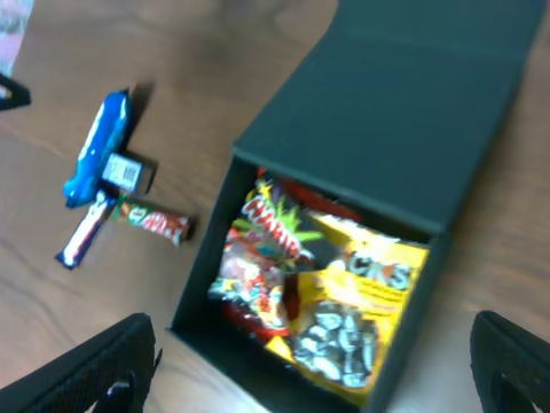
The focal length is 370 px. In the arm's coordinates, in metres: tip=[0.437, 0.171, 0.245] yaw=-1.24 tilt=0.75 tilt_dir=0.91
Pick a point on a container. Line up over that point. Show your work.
Container: at (202, 333)
Where the gripper would land: (444, 292)
Gap right in the image: about -0.222 m
Gap up in the image: about -0.043 m
Image right, in the arm's axes = (cos(yaw), sin(yaw)) = (cos(-1.24), sin(-1.24)) = (0.325, -0.946)
Image up, in the arm's axes = (-sin(yaw), cos(yaw)) = (0.946, 0.325)
Move = gap right * image right + gap up * image up = -0.222 * (0.325, -0.946) + (-0.043) * (0.946, 0.325) = (-0.113, 0.196) m
Goal = tip + move = (0.437, 0.171) + (-0.113, 0.196) = (0.324, 0.367) m
Length of the move = sqrt((-0.113)^2 + 0.196^2) = 0.226 m
Already lined up (within 0.02 m)? 0.226 >= 0.02, so no
